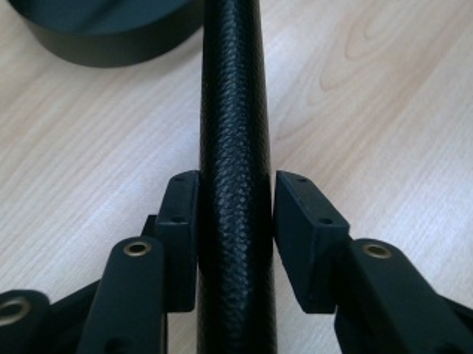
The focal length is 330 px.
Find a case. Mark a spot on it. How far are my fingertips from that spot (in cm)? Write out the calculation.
Where the fingertips would meet: pixel (233, 200), depth ≈ 11.4 cm
Case: pixel (233, 112), depth ≈ 11.0 cm
Ahead = object depth - fingertip depth = 11.0 - 11.4 = -0.4 cm
Right of the fingertips ≈ 0.0 cm
Down from the fingertips ≈ -3.0 cm
Straight-line distance = √(ahead² + right² + down²) = √((-0.4)² + 0.0² + (-3.0)²) = 3.0 cm
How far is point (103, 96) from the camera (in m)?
0.214
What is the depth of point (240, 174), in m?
0.099
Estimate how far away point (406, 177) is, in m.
0.184
